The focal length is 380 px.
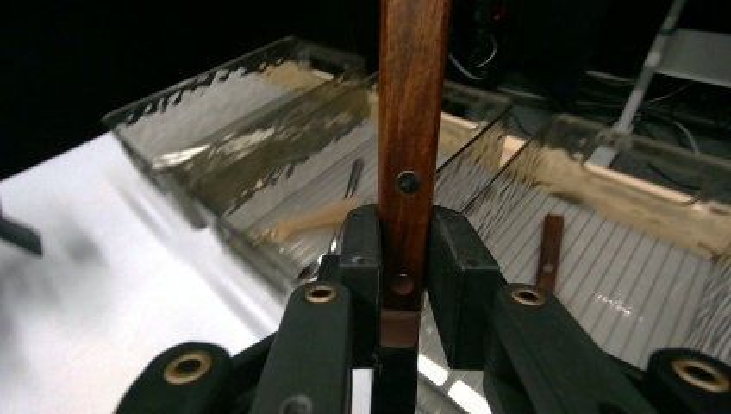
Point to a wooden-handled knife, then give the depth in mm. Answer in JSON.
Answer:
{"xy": [411, 130], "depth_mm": 79}

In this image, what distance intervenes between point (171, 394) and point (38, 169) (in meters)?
0.592

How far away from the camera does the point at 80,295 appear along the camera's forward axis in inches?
13.03

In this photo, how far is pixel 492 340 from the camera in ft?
0.223

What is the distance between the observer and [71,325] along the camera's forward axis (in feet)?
1.019

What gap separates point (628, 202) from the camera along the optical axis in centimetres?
31.6

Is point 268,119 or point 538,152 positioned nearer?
point 538,152

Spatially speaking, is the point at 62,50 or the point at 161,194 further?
the point at 62,50

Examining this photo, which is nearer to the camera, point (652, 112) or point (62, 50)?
point (62, 50)

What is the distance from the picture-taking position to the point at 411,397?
0.089m

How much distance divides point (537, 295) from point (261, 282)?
28.1cm

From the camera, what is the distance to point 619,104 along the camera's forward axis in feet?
5.182

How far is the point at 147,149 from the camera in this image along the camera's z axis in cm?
44.4

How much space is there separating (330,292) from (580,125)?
32.2cm

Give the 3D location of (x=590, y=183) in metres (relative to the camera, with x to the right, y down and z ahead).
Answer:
(0.202, -0.022, 0.333)

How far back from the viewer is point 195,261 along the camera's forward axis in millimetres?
344

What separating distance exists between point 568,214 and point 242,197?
30.7 centimetres

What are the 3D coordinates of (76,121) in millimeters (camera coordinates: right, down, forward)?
(-473, -142, 610)
